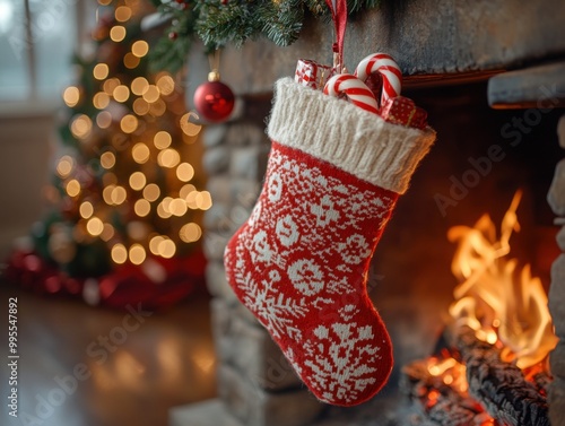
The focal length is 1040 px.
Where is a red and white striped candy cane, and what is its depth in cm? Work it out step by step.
Pixel: (351, 92)
Endpoints: (329, 79), (377, 105)
Size in the image = sqrt((377 - 329)**2 + (105 - 79)**2) = 55 px
Real size ~ 7.0 cm
Depth = focal length * real size / size in the image = 1040 * 7.0 / 55 = 132.4 cm
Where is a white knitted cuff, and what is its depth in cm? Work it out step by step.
Pixel: (347, 136)
Endpoints: (274, 105), (417, 164)
Size in the image = sqrt((417 - 274)**2 + (164 - 105)**2) = 155 px
Real size ~ 19.9 cm
Depth = focal length * real size / size in the image = 1040 * 19.9 / 155 = 133.5 cm
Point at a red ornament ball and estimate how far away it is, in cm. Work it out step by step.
Pixel: (214, 101)
Endpoints: (200, 85), (228, 115)
Size in the image = sqrt((228 - 200)**2 + (115 - 85)**2) = 41 px
Real size ~ 6.7 cm
Depth = focal length * real size / size in the image = 1040 * 6.7 / 41 = 170.0 cm
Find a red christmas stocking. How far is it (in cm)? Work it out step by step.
Pixel: (324, 237)
Endpoints: (318, 396), (329, 97)
Size in the image = sqrt((329 - 318)**2 + (396 - 97)**2) = 299 px
Real size ~ 39.9 cm
Depth = focal length * real size / size in the image = 1040 * 39.9 / 299 = 138.8 cm
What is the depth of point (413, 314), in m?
1.88
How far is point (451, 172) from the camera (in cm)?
181.6
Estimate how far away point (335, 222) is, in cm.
135.7
